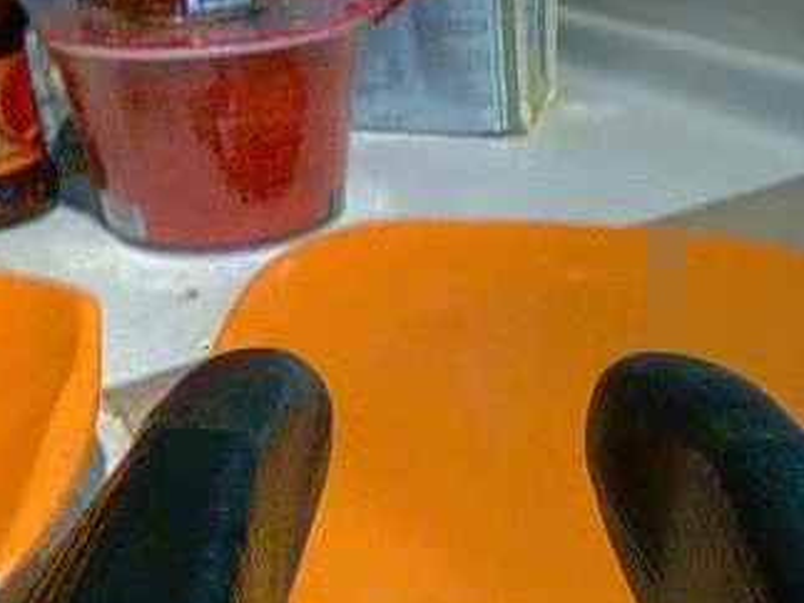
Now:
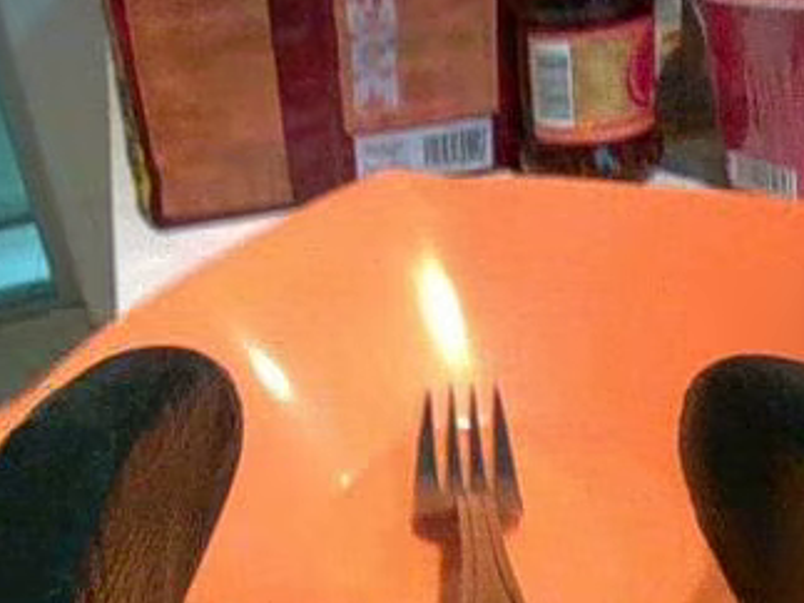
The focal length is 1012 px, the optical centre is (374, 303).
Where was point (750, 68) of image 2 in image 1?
[93, 111]
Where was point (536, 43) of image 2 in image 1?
out of view
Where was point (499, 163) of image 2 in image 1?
out of view
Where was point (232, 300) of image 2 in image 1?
out of view
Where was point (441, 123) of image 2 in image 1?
out of view
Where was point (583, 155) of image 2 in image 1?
out of view
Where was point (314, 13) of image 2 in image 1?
out of view
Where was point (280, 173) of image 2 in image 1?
out of view
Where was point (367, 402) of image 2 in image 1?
out of view
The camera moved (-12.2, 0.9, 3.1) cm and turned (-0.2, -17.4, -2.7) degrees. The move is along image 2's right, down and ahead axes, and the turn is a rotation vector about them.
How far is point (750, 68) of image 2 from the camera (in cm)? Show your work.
Match in image 1: (93, 111)
Lens distortion: small
Without the rotation = (93, 111) rotated by (0.2, 17.4, 2.7) degrees = (416, 109)
Parallax in x = 416 − 750 = -334 px
Pixels from centre = 416 − 374 = 42 px
Depth = (focal length × move right − pixels from centre × move ahead) ÷ parallax = (1012 × (-12.2) − 42 × 3.1) ÷ (-334) = (-12346.4 − 130.2) ÷ (-334) = -12476.6 ÷ (-334) = 37.4 cm
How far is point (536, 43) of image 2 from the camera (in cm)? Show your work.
Match in image 1: out of view, so can't triangulate
Estimated depth ≈ 40.7 cm
